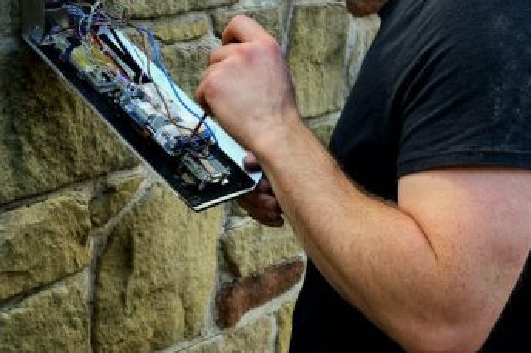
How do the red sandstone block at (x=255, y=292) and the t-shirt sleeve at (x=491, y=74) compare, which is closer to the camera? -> the t-shirt sleeve
